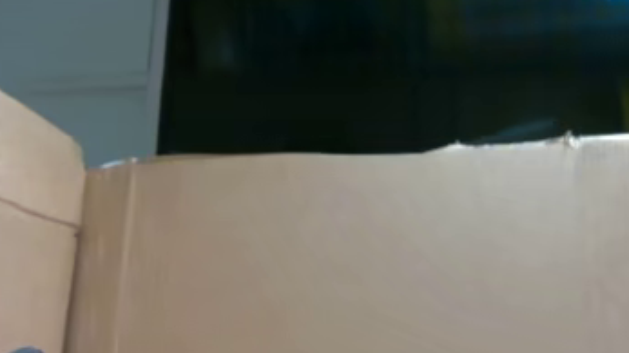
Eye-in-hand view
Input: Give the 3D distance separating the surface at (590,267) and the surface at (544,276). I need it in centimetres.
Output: Approx. 5.8 centimetres
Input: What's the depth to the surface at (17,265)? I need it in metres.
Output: Approx. 0.826 metres
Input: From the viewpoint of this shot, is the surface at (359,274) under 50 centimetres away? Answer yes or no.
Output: No
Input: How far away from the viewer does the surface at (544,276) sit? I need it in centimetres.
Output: Approx. 74.8 centimetres
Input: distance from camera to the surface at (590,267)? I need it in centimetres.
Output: Approx. 73.6 centimetres
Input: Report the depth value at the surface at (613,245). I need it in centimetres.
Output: Approx. 73.5 centimetres
